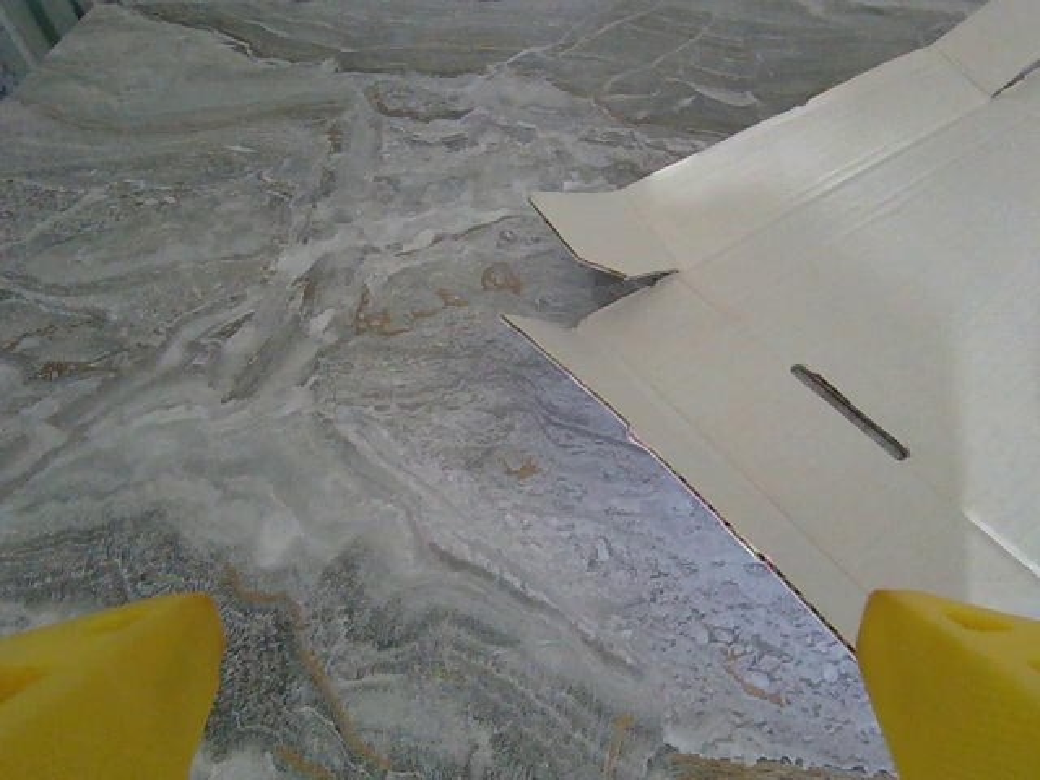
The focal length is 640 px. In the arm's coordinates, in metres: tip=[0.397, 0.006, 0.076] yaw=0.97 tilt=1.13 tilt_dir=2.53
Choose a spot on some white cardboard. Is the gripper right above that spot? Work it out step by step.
White cardboard: pixel (853, 239)
Going straight down, the gripper lands at: (536, 722)
Error right in the image ~ 0.116 m
Error up in the image ~ 0.157 m
Image right, in the arm's axes = (cos(yaw), sin(yaw)) = (cos(0.97), sin(0.97)) = (0.565, 0.825)
Image up, in the arm's axes = (-sin(yaw), cos(yaw)) = (-0.825, 0.565)
Move = error right * image right + error up * image up = 0.116 * (0.565, 0.825) + 0.157 * (-0.825, 0.565) = (-0.064, 0.184) m
Target = tip + move = (0.397, 0.006) + (-0.064, 0.184) = (0.333, 0.190) m
Length of the move = sqrt((-0.064)**2 + 0.184**2) = 0.195 m
Lined up (within 0.02 m)? 0.195 >= 0.02, so no
